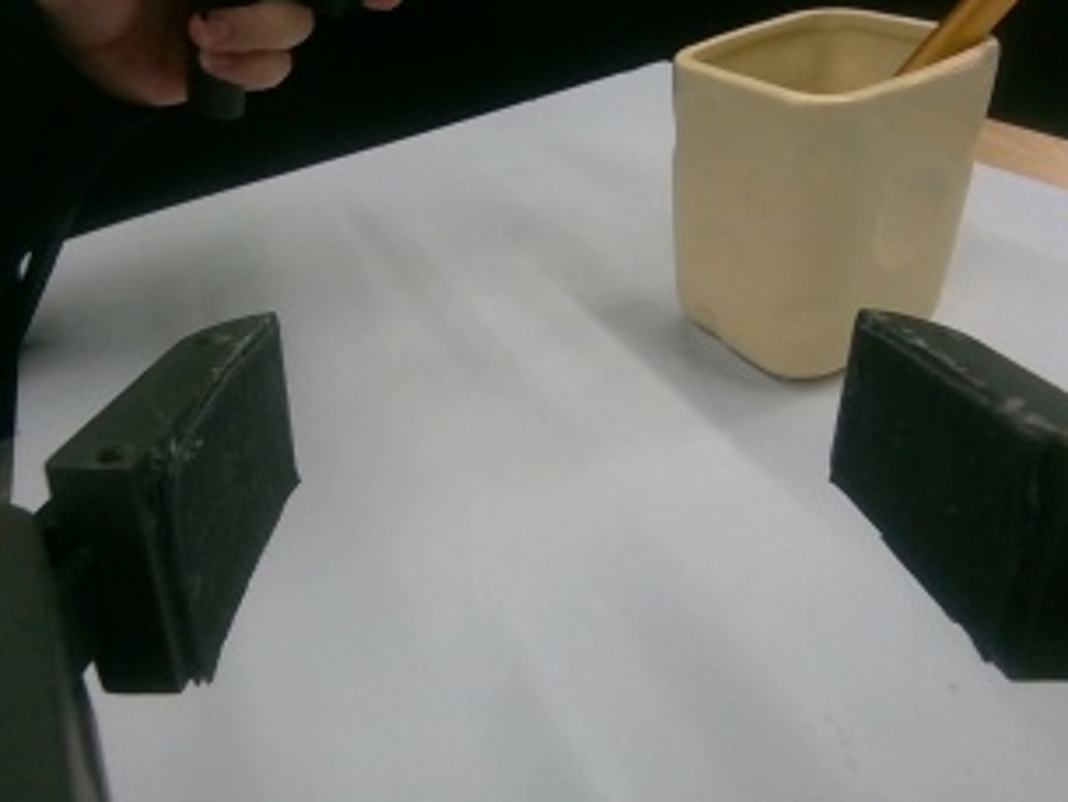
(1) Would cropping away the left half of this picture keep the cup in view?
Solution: yes
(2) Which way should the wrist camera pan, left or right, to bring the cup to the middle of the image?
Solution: right
